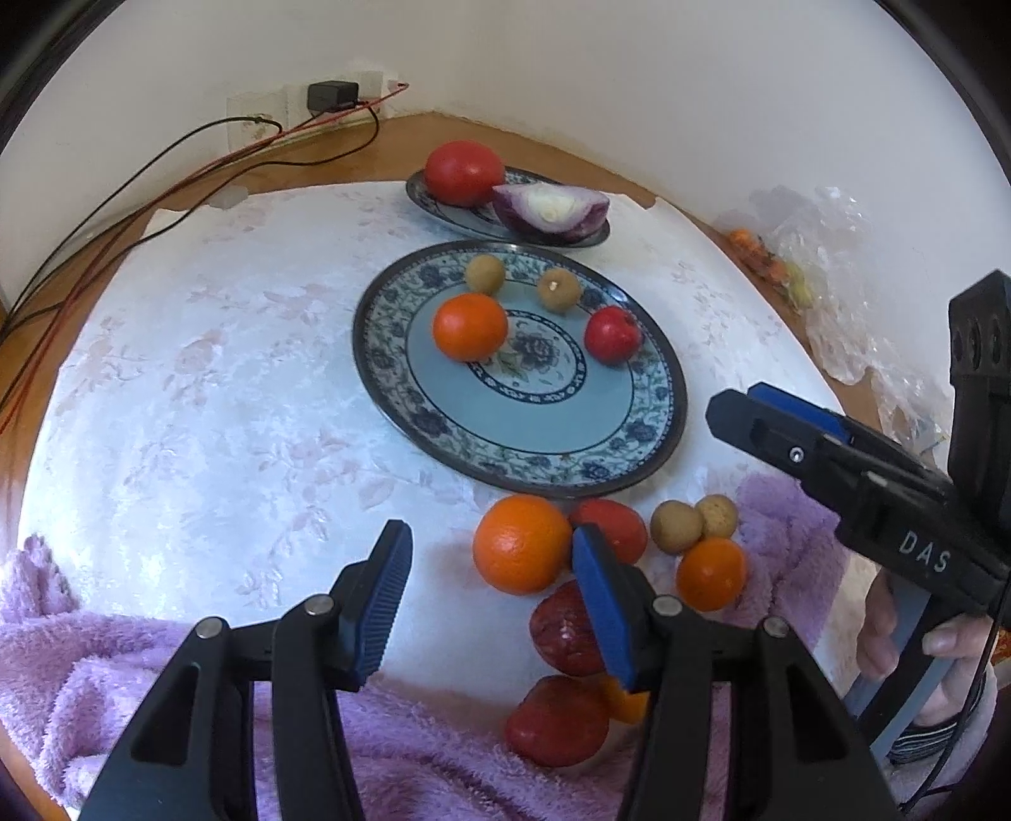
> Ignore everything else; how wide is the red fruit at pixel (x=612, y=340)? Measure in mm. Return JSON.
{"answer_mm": 30}
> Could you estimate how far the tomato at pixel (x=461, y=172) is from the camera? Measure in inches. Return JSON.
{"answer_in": 9.8}
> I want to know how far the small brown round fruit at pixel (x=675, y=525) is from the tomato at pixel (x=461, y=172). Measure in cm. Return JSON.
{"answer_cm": 27.9}
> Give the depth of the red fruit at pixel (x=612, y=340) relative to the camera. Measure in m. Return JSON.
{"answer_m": 0.190}
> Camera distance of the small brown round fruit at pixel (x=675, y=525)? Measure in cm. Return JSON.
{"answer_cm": 14.6}
